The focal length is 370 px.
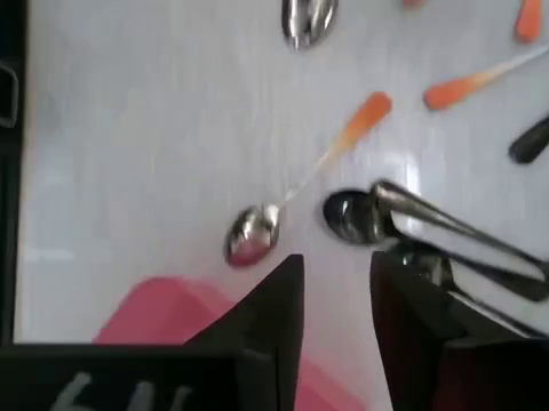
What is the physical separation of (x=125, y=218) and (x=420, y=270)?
21.9 centimetres

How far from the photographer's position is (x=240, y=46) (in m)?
0.29

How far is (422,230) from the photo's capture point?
25.7cm

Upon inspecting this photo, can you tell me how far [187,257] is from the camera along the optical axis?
27.7cm

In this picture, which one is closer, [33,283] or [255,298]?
[255,298]

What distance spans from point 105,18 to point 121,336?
249mm

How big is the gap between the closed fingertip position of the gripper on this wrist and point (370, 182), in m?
0.17

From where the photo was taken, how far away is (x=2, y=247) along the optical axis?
29.5cm

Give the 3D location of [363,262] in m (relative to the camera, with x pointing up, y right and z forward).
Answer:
(-0.041, 0.064, 0.262)

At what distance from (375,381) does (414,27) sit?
10.37 inches

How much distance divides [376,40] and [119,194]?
229 mm

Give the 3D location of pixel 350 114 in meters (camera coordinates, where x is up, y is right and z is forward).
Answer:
(0.068, 0.057, 0.275)

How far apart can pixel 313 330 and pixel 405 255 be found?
84mm

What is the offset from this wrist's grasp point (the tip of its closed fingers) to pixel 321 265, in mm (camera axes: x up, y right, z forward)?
(-24, 17, 157)

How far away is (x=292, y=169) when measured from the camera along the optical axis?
276 millimetres

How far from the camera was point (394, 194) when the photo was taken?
0.26 metres

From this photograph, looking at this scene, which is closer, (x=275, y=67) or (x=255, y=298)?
(x=255, y=298)

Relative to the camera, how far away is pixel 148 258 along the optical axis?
28.1cm

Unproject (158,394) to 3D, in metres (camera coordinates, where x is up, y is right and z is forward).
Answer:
(-0.018, -0.011, 0.036)

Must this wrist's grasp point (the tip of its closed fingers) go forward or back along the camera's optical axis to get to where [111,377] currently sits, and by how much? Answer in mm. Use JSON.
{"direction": "back", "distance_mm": 73}

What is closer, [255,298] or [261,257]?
[255,298]

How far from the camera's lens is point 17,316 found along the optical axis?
0.29m

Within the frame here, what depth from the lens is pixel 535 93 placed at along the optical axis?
0.26m

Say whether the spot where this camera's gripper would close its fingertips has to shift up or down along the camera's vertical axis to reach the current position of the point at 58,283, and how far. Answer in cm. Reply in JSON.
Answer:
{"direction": "down", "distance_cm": 3.9}

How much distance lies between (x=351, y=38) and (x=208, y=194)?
0.16m
